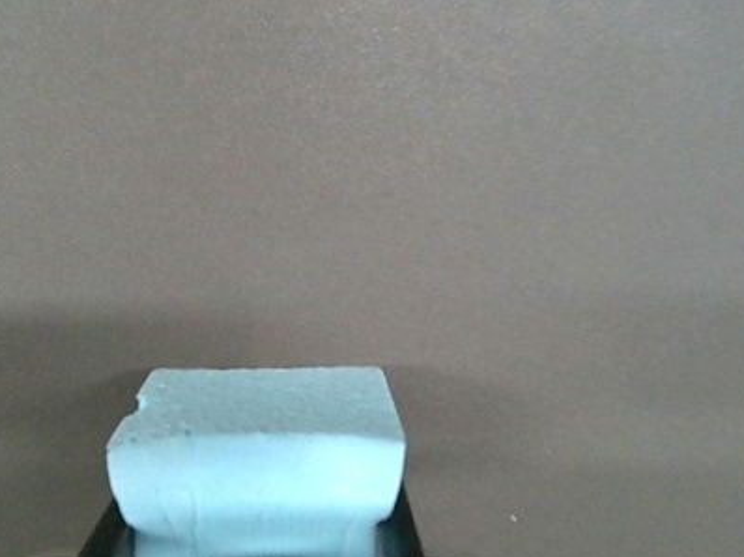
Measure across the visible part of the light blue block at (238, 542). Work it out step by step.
Actual size ≈ 4.4 cm
Edges: (137, 542), (372, 542)
Size in the image = 372 - 137 = 235 px
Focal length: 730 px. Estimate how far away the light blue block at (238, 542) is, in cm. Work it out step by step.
Distance from the camera = focal length * actual size / size in the image = 730 * 4.4 / 235 = 13.7 cm
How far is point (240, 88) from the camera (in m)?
0.198
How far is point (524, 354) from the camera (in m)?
0.216
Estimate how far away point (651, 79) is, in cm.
20.8
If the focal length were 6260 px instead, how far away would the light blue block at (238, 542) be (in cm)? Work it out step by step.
Distance from the camera = focal length * actual size / size in the image = 6260 * 4.4 / 235 = 117.2 cm
